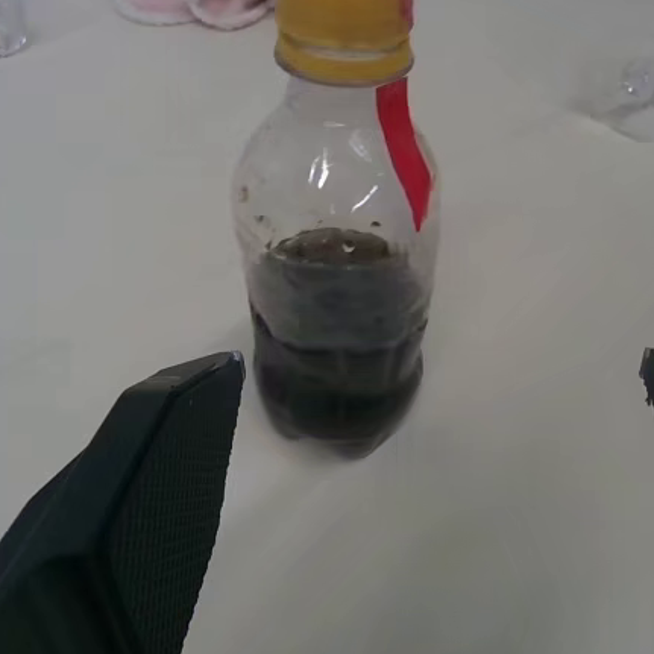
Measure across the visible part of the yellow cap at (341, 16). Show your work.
Actual size: about 3.1 cm
Endpoints: (276, 16), (410, 16)
Apparent size = 410 - 276 = 134 px
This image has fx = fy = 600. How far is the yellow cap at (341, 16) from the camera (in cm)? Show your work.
Distance = focal length * actual size / apparent size = 600 * 3.1 / 134 = 13.9 cm
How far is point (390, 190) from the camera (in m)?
0.165
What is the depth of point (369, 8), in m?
0.132
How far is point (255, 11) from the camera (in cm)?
47.5
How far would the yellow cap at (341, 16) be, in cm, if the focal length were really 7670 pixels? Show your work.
Distance = focal length * actual size / apparent size = 7670 * 3.1 / 134 = 177.4 cm
